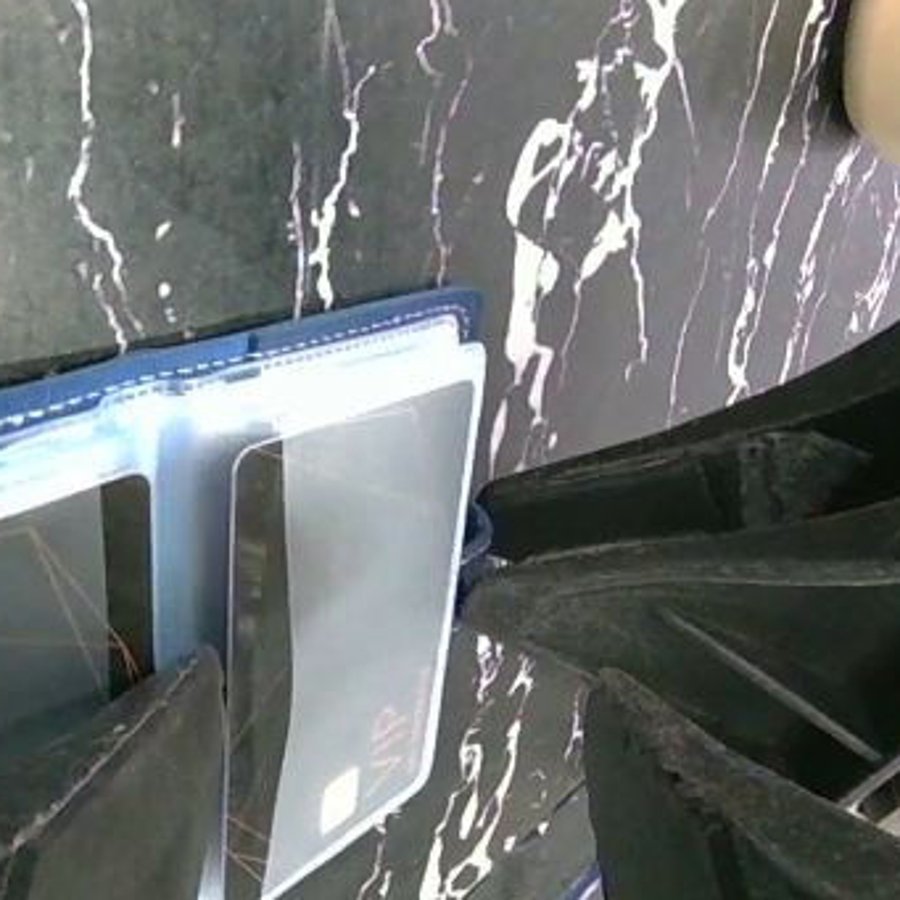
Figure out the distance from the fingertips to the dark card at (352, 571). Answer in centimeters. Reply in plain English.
The gap between the jaw tips and the dark card at (352, 571) is about 2.5 cm.
